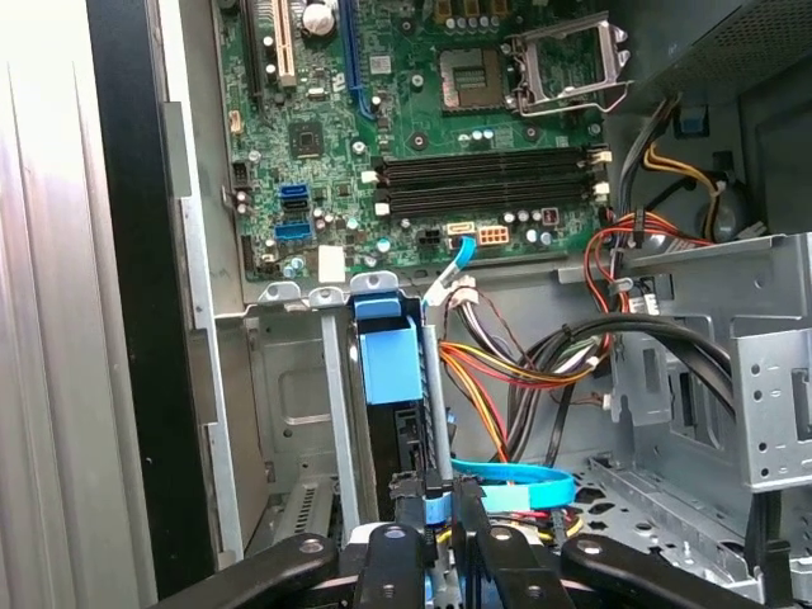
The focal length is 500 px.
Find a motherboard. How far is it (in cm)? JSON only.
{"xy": [385, 146], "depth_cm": 32.0}
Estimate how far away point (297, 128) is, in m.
0.32
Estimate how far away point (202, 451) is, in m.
0.16
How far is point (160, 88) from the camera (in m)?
0.16
